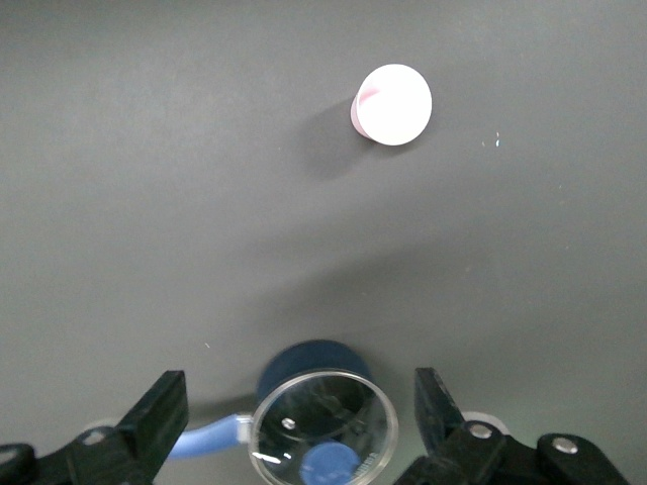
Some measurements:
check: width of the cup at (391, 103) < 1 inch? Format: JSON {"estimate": false}
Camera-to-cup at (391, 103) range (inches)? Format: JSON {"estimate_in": 15.0}
